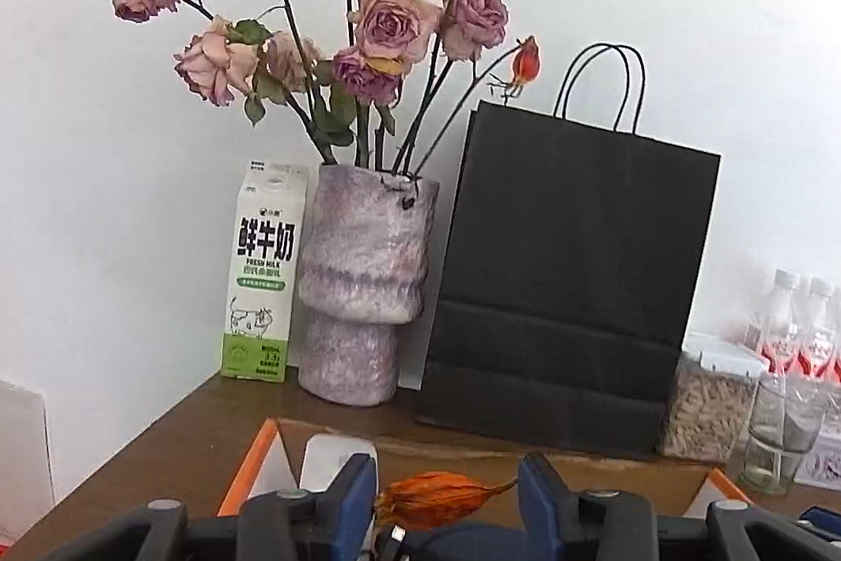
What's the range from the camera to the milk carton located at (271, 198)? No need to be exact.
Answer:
Maybe 59 cm.
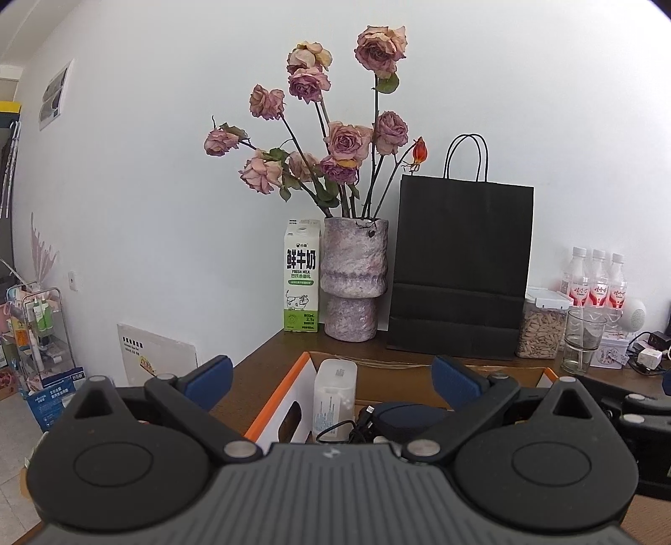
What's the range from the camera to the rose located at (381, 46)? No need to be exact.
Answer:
Maybe 32 cm.
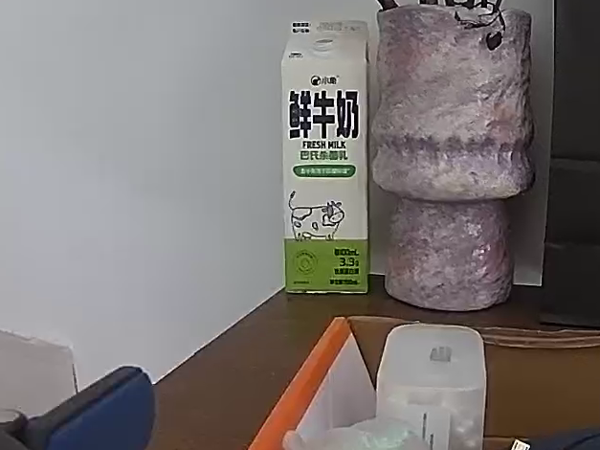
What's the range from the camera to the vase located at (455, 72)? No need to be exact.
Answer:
Maybe 53 cm.
